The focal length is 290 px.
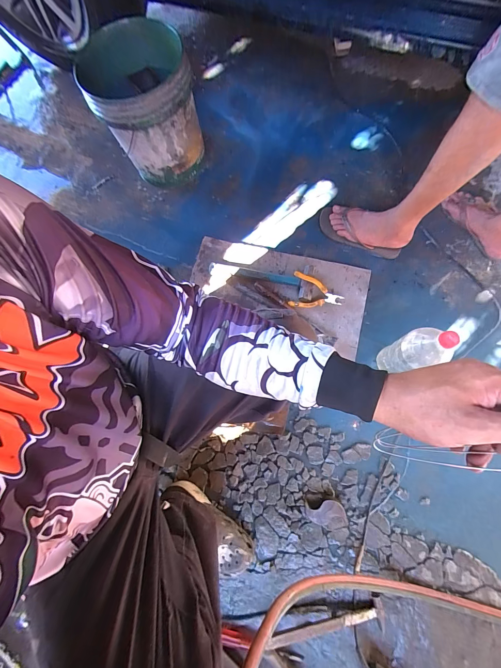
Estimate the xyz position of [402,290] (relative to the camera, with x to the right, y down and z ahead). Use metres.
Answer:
(0.461, -0.131, 0.894)

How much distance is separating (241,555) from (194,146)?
3.816ft

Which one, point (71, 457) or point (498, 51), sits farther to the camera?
point (498, 51)

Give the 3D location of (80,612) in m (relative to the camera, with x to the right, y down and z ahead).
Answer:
(-0.212, 0.347, 0.366)

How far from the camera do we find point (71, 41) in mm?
1061

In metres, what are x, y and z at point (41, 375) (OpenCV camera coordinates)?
(-0.171, 0.034, 0.241)

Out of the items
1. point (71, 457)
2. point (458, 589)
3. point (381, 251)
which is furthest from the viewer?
point (381, 251)

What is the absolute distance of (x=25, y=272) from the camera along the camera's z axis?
0.675 ft

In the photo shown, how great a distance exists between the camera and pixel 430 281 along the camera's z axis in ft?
2.938

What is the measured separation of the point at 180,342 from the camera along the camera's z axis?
344 millimetres

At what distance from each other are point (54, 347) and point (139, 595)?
0.350 metres

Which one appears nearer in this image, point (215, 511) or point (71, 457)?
point (71, 457)

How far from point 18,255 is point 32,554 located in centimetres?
29.0

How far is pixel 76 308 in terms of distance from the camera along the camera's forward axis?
249mm

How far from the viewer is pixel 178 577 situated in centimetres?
42.9

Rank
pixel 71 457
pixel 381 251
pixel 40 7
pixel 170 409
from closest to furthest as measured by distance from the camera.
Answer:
pixel 71 457, pixel 170 409, pixel 381 251, pixel 40 7

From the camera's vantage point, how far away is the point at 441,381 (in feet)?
0.803

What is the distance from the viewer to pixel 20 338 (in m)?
0.217

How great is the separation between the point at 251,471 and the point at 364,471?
29.1 centimetres

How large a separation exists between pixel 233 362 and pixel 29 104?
160.6 cm

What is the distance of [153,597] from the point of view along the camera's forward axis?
377 millimetres

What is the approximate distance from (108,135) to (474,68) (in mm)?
1132

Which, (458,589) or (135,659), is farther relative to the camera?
(458,589)
